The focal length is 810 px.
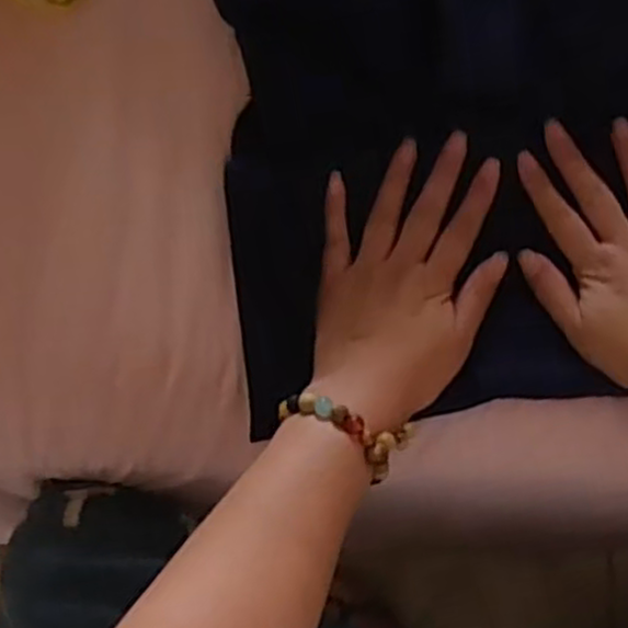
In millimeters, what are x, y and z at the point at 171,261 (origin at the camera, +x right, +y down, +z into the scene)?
(-78, -28, 484)

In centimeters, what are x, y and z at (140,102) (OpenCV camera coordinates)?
(-9.3, -11.5, 49.2)

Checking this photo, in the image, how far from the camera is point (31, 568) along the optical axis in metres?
0.478

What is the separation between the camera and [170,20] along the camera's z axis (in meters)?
0.497

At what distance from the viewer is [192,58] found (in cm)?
49.5

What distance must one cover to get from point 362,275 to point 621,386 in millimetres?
157

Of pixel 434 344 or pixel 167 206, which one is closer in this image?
pixel 434 344

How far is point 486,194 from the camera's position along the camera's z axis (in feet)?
1.514

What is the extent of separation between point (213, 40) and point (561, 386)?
278 millimetres

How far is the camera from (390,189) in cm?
46.9

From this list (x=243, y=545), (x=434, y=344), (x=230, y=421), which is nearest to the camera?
(x=243, y=545)

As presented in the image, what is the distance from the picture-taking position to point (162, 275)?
48.4cm

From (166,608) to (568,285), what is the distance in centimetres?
27.5

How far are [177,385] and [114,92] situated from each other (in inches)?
6.52

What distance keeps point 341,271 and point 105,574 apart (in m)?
0.214

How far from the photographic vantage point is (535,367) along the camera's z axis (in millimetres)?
455

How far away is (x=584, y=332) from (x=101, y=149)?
0.941 ft

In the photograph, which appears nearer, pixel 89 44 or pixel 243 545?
pixel 243 545

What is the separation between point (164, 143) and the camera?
0.489m

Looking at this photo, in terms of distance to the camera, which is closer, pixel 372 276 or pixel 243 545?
pixel 243 545

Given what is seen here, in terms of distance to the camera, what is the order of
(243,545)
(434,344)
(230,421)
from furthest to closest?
(230,421), (434,344), (243,545)

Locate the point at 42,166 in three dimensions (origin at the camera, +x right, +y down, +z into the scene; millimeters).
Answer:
(-144, -77, 484)

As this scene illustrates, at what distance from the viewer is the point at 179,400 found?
0.481 metres
